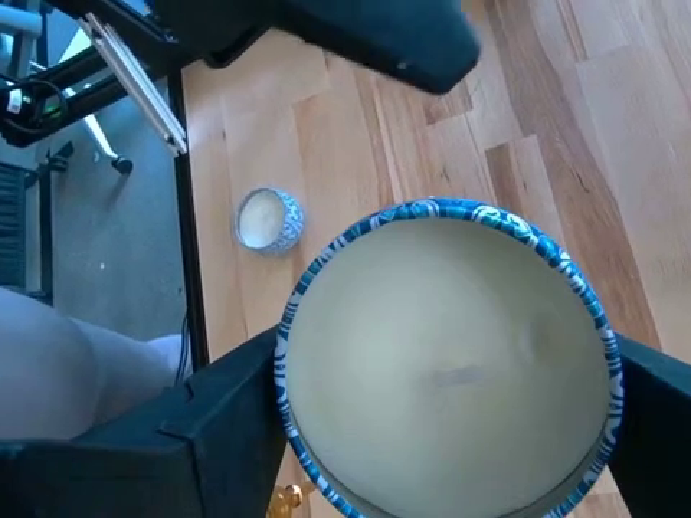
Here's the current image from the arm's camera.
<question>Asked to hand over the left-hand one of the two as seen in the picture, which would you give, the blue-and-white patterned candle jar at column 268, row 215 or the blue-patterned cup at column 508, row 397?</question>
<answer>The blue-and-white patterned candle jar.</answer>
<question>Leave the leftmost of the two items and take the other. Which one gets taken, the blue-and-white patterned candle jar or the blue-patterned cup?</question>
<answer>The blue-patterned cup.</answer>
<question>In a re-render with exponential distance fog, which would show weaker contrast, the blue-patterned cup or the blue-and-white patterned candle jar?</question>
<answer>The blue-and-white patterned candle jar.</answer>
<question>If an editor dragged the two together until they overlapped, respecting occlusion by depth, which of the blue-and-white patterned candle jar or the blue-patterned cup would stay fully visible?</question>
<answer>The blue-patterned cup.</answer>
